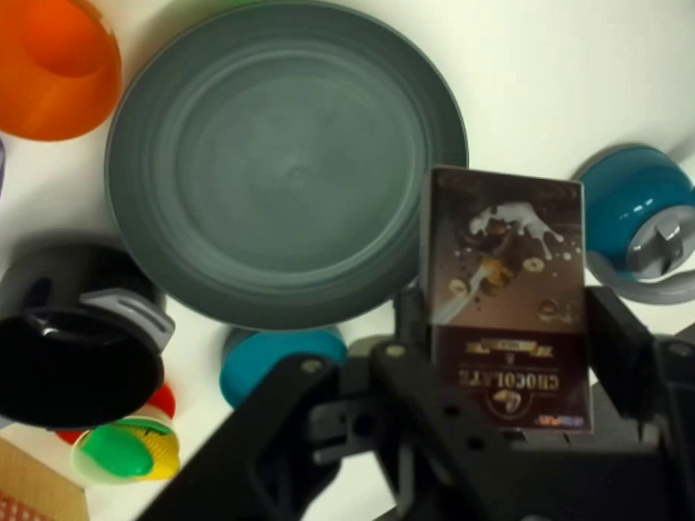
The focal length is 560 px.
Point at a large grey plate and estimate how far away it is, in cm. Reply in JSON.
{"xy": [296, 164], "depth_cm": 42.2}
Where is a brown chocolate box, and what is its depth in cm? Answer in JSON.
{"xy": [508, 255], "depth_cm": 15.2}
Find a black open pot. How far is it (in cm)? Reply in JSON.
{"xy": [57, 355], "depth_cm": 42.4}
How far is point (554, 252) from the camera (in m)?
0.155
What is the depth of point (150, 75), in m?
0.338
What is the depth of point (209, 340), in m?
0.483
